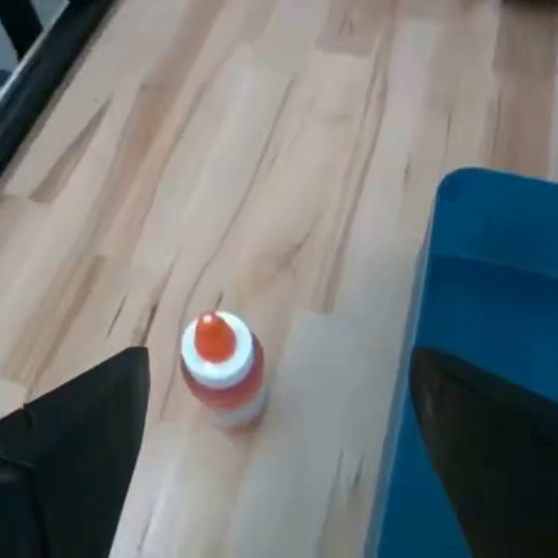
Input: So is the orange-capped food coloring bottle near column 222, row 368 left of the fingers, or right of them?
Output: Left.
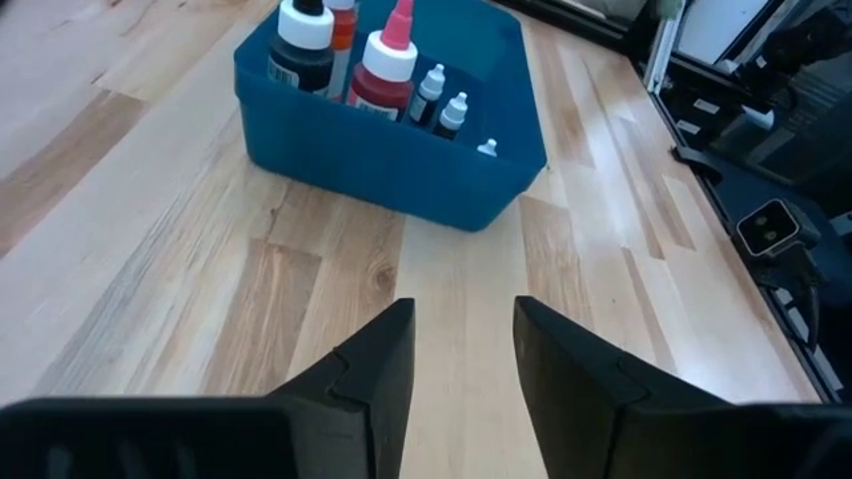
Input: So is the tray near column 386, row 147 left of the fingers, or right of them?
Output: Left.
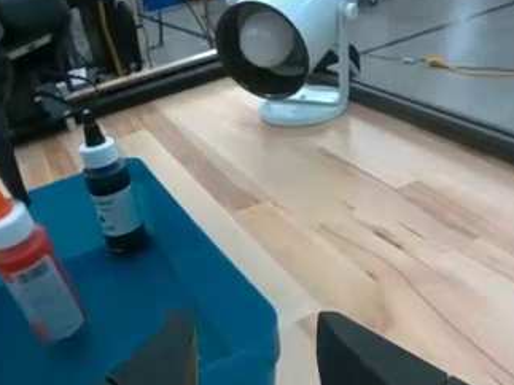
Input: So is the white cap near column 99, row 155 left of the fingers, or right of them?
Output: Left.
